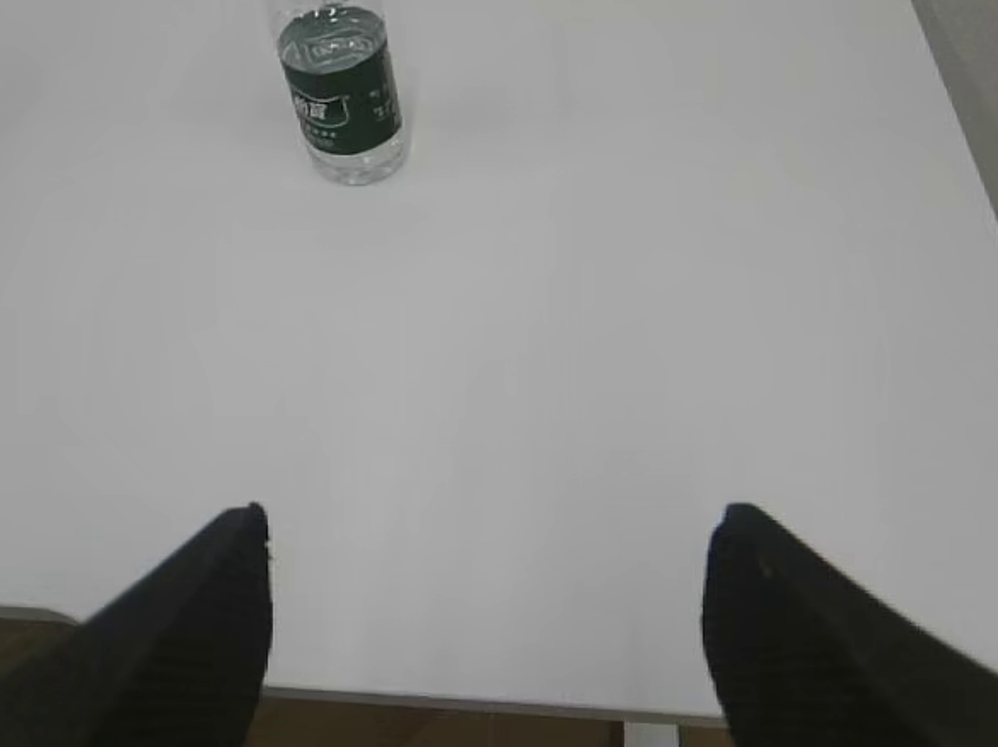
Which way should you move, and how far in each direction, so you point directly at the dark green label at (x=347, y=108), in millimetres? Roughly is fine. Just the number. Use signs: + is left and up. (66, 9)
how far left or right do the fingers have to go to be in line with the bottle at (x=328, y=29)
[millimetres] Roughly is fine. Just the number. Count left as positive. 71
So how far away from us is the dark green label at (x=347, y=108) in this picture, in millimetres? Roughly is fine. Just the number. 453
What is the forward (approach-axis) distance from the jaw tips to the bottle at (x=328, y=29), in millimetres? Roughly is fine. Just the number. 358
